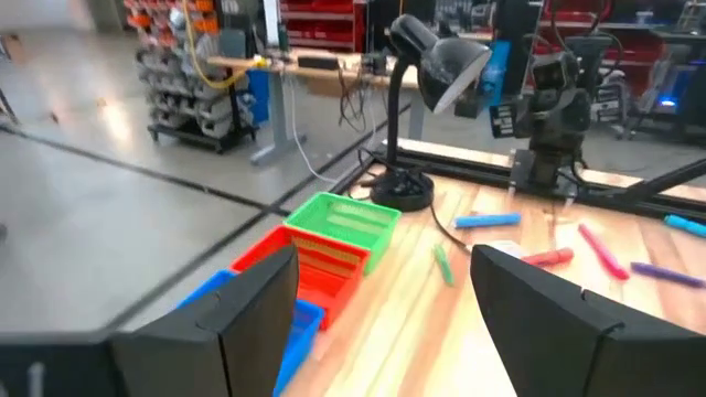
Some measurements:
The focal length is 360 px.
Prompt: For a student exercise: find the displacement, in the gripper frame, from the fingertips to the blue bin located at (307,312).
Response: 6.6 centimeters left; 19.7 centimeters down; 23.5 centimeters forward

